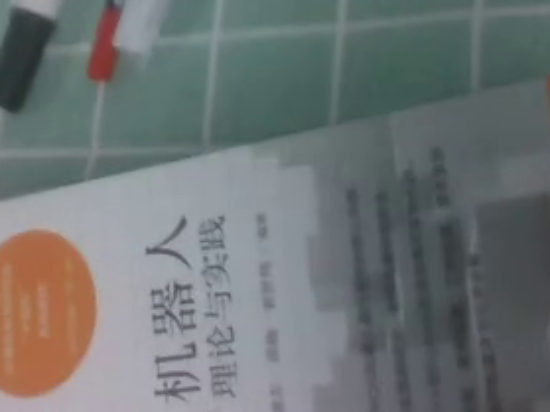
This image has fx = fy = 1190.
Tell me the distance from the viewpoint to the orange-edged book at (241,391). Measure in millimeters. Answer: That's 338 millimeters.
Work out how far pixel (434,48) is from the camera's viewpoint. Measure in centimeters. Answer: About 37.4 centimeters.
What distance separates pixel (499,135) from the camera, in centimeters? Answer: 31.1 centimeters or so.
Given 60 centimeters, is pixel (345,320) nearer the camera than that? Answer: Yes.
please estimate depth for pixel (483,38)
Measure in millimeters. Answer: It's about 366 millimeters away.
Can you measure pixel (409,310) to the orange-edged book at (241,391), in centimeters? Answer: Approximately 5.5 centimeters.
